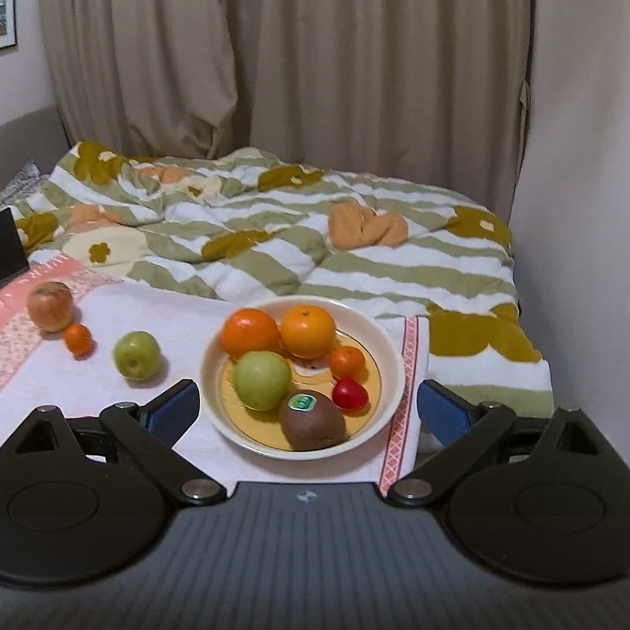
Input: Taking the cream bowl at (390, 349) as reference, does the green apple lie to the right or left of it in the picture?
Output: Left.
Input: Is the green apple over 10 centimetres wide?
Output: No.
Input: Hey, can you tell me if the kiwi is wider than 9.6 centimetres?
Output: No.
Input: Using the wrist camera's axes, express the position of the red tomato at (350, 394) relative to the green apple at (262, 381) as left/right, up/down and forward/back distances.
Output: Right 7.8 centimetres, down 1.5 centimetres and forward 1.3 centimetres.
